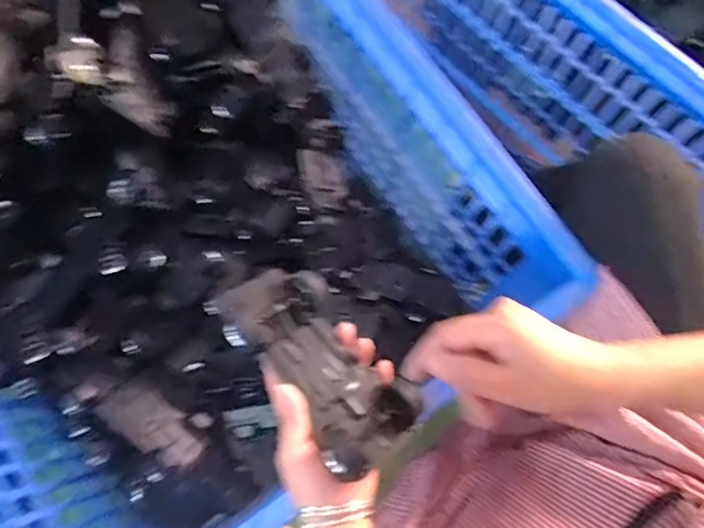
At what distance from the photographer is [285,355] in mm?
426

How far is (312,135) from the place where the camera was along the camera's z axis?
801 millimetres

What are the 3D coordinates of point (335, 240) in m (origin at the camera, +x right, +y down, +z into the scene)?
(-0.025, -0.034, 0.755)

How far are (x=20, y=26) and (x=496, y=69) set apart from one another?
0.651 m

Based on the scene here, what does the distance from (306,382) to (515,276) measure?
31.4cm

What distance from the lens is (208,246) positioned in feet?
2.182

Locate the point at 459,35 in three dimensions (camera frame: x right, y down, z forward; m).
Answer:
(0.174, -0.370, 0.822)

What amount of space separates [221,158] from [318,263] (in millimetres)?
200

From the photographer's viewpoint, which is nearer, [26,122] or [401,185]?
[26,122]

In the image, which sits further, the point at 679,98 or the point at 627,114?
the point at 627,114

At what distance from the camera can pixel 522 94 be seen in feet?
2.683

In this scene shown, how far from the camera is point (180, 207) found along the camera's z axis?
2.143 feet

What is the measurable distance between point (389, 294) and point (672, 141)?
1.400 ft

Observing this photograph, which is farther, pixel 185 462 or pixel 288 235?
pixel 288 235

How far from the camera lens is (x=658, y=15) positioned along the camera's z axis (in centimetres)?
108.7

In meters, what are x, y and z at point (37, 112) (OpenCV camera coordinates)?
(-0.359, -0.173, 0.579)

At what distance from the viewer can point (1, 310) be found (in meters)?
0.614

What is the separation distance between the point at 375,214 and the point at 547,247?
12.55 inches

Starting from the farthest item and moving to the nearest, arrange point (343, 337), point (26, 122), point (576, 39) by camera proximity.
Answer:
point (576, 39), point (26, 122), point (343, 337)

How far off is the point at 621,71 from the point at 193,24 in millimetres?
551

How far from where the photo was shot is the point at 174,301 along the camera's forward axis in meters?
0.670

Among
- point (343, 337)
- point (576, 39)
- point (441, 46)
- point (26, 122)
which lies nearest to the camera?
point (343, 337)

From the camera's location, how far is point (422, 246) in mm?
807
